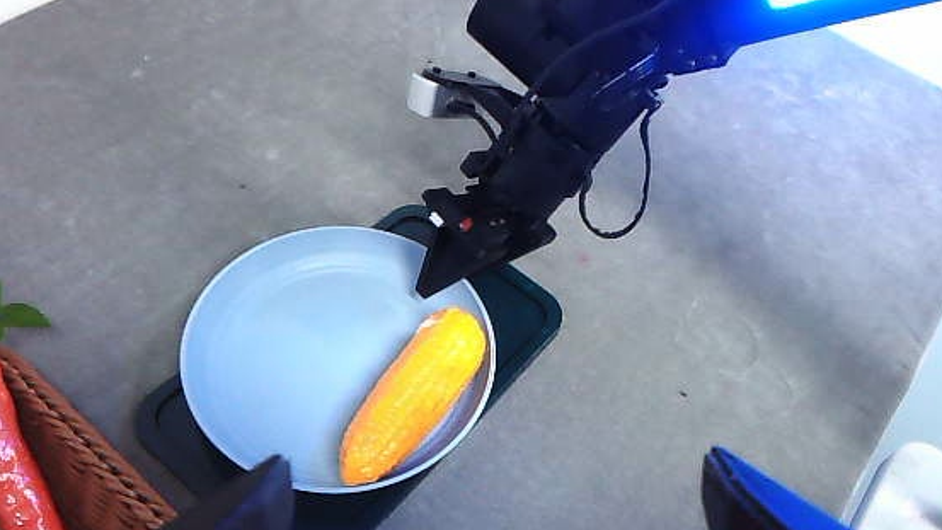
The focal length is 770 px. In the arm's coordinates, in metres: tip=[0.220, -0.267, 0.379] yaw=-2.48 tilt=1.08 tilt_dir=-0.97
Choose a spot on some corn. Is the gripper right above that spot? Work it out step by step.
Corn: pixel (418, 392)
Going straight down, the gripper lands: below the picture
Offset right in the picture ≈ -0.022 m
Offset up in the picture ≈ 0.211 m
Picture right, in the arm's axes = (cos(yaw), sin(yaw)) = (cos(-2.48), sin(-2.48)) = (-0.789, -0.614)
Picture up, in the arm's axes = (-sin(yaw), cos(yaw)) = (0.614, -0.789)
Move = offset right · picture right + offset up · picture up = -0.022 · (-0.789, -0.614) + 0.211 · (0.614, -0.789) = (0.147, -0.153) m
Target = tip + move = (0.220, -0.267) + (0.147, -0.153) = (0.367, -0.420) m
Length of the move = √(0.147² + (-0.153)²) = 0.212 m
Lined up (within 0.02 m)? 0.212 ≥ 0.02, so no
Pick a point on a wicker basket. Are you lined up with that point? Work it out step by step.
Wicker basket: pixel (96, 510)
Going straight down, the gripper lands: below the picture
Offset right in the picture ≈ -0.190 m
Offset up in the picture ≈ 0.127 m
Picture right, in the arm's axes = (cos(yaw), sin(yaw)) = (cos(-2.48), sin(-2.48)) = (-0.789, -0.614)
Picture up, in the arm's axes = (-sin(yaw), cos(yaw)) = (0.614, -0.789)
Move = offset right · picture right + offset up · picture up = -0.190 · (-0.789, -0.614) + 0.127 · (0.614, -0.789) = (0.228, 0.016) m
Target = tip + move = (0.220, -0.267) + (0.228, 0.016) = (0.448, -0.251) m
Length of the move = √(0.228² + 0.016²) = 0.229 m
Lined up (within 0.02 m)? 0.229 ≥ 0.02, so no
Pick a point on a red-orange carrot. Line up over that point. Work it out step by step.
Red-orange carrot: pixel (2, 457)
Going straight down, the gripper lands: below the picture
Offset right in the picture ≈ -0.235 m
Offset up in the picture ≈ 0.144 m
Picture right, in the arm's axes = (cos(yaw), sin(yaw)) = (cos(-2.48), sin(-2.48)) = (-0.789, -0.614)
Picture up, in the arm's axes = (-sin(yaw), cos(yaw)) = (0.614, -0.789)
Move = offset right · picture right + offset up · picture up = -0.235 · (-0.789, -0.614) + 0.144 · (0.614, -0.789) = (0.274, 0.031) m
Target = tip + move = (0.220, -0.267) + (0.274, 0.031) = (0.494, -0.236) m
Length of the move = √(0.274² + 0.031²) = 0.276 m
Already lined up (within 0.02 m)? 0.276 ≥ 0.02, so no
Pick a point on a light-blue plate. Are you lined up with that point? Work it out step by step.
Light-blue plate: pixel (283, 336)
Going straight down, the gripper lands: below the picture
Offset right in the picture ≈ -0.119 m
Offset up in the picture ≈ 0.271 m
Picture right, in the arm's axes = (cos(yaw), sin(yaw)) = (cos(-2.48), sin(-2.48)) = (-0.789, -0.614)
Picture up, in the arm's axes = (-sin(yaw), cos(yaw)) = (0.614, -0.789)
Move = offset right · picture right + offset up · picture up = -0.119 · (-0.789, -0.614) + 0.271 · (0.614, -0.789) = (0.260, -0.141) m
Target = tip + move = (0.220, -0.267) + (0.260, -0.141) = (0.480, -0.408) m
Length of the move = √(0.260² + (-0.141)²) = 0.296 m
Lined up (within 0.02 m)? 0.296 ≥ 0.02, so no
